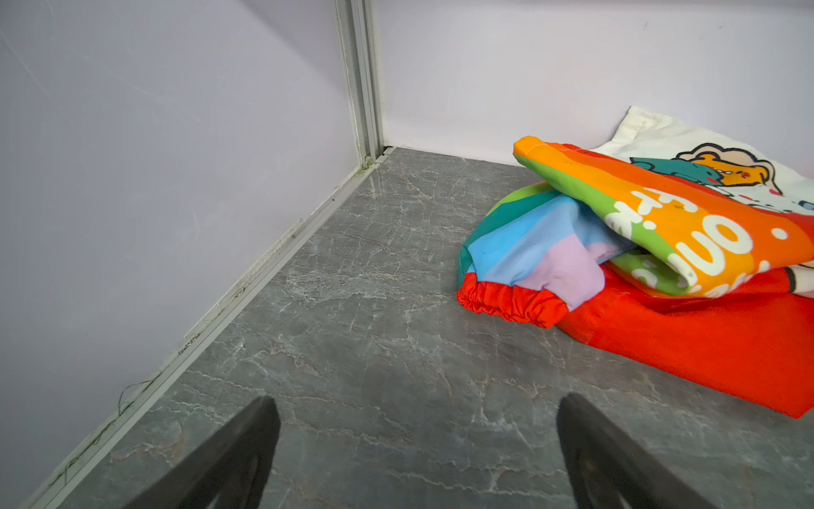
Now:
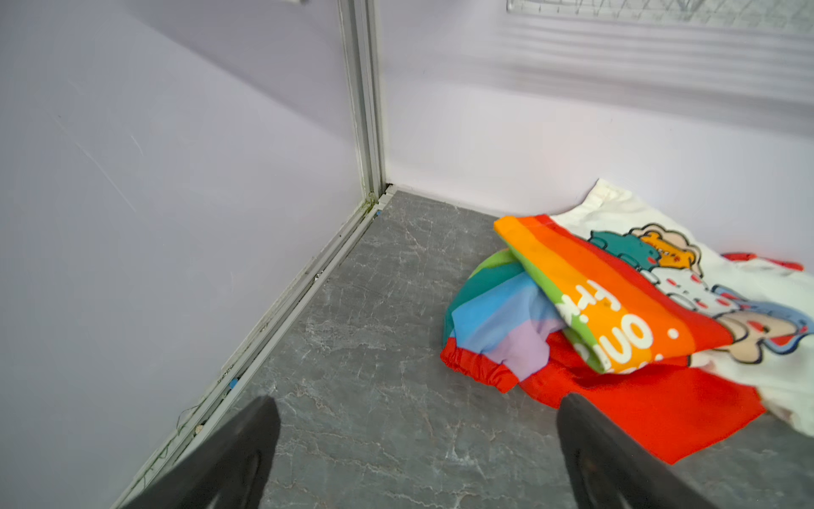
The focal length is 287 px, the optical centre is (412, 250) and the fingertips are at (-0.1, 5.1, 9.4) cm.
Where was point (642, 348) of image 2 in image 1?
[740, 254]
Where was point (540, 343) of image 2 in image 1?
[591, 262]
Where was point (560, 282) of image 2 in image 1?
[609, 190]
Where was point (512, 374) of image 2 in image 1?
[558, 301]
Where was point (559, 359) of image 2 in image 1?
[617, 287]
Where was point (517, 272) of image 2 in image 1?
[547, 199]
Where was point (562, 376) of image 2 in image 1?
[627, 302]
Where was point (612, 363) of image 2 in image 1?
[699, 276]
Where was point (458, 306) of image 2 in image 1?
[475, 240]
